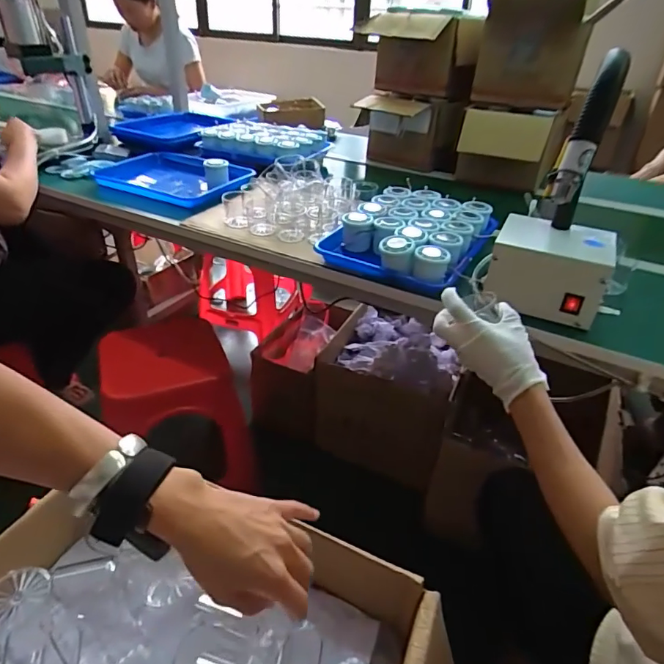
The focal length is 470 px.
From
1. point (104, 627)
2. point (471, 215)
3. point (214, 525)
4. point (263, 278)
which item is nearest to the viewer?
point (214, 525)

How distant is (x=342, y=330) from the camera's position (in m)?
1.406

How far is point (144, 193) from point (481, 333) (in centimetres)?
86.3

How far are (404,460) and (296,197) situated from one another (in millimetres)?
729

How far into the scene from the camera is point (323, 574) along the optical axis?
0.465 metres

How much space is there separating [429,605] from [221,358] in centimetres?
86.2

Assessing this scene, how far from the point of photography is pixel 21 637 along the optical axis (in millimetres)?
423

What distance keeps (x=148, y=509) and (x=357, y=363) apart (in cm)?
99.6

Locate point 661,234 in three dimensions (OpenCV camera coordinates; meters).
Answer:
(0.786, -0.232, 1.123)

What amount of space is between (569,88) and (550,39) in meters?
0.180

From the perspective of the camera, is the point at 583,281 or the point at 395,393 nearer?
the point at 583,281

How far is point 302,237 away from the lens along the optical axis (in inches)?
36.26

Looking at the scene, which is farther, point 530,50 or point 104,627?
point 530,50

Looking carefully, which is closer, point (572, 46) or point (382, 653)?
point (382, 653)

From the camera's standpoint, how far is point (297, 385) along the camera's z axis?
135.9 centimetres

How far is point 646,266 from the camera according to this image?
83.9 centimetres

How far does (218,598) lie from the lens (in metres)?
0.327

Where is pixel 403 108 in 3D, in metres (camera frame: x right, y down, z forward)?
(0.184, -0.573, 1.210)

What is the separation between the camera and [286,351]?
1.458 meters

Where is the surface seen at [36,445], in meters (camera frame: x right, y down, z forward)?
(-0.185, 0.071, 0.295)

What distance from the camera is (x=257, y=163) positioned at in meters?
1.211

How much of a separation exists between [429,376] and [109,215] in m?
0.887

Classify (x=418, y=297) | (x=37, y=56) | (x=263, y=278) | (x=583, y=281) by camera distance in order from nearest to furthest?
(x=583, y=281) → (x=418, y=297) → (x=37, y=56) → (x=263, y=278)
